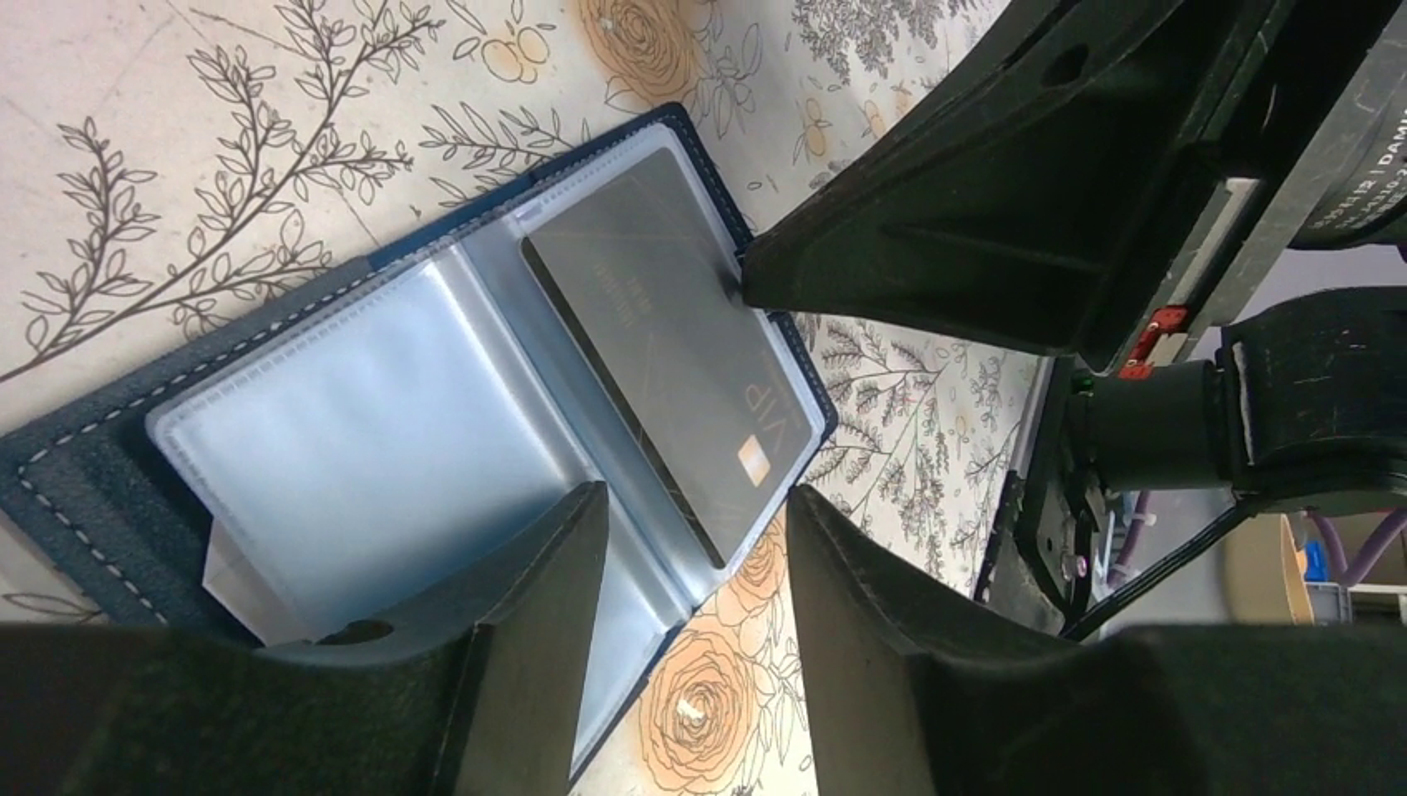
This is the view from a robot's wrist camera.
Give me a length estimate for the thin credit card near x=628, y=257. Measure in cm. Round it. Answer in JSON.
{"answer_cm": 8}
